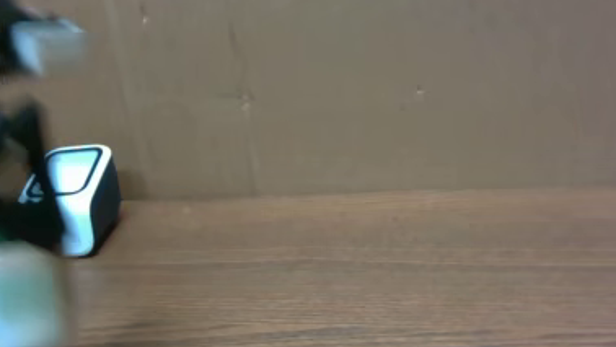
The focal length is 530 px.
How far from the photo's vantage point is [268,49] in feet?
1.945

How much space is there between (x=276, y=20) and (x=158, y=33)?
136 mm

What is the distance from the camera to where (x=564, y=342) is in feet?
1.218

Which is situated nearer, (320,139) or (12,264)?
(12,264)

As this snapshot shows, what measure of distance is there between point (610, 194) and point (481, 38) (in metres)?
0.212

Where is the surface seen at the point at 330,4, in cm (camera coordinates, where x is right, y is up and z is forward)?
(2.1, 17.4, 56.6)

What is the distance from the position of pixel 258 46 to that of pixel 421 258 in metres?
0.287

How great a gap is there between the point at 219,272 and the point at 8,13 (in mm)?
289

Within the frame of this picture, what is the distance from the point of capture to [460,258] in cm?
48.4

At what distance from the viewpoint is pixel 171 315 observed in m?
0.433

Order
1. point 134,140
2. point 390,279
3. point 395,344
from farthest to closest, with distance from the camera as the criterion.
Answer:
point 134,140, point 390,279, point 395,344

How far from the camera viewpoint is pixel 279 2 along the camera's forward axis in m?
0.573

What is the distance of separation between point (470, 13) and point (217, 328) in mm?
390

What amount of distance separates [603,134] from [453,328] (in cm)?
31.0

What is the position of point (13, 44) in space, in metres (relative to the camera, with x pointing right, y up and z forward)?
(-0.158, 0.070, 0.276)

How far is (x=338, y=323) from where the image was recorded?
1.334 ft

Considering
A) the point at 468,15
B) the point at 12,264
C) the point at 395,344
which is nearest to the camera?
the point at 12,264

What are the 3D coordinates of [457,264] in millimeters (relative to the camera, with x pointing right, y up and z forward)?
(130, -81, 473)

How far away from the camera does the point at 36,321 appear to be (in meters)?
0.263

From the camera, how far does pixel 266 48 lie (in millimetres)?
592

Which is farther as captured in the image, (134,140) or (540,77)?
(134,140)

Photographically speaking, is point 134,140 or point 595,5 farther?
point 134,140

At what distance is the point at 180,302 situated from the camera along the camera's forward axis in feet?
1.480
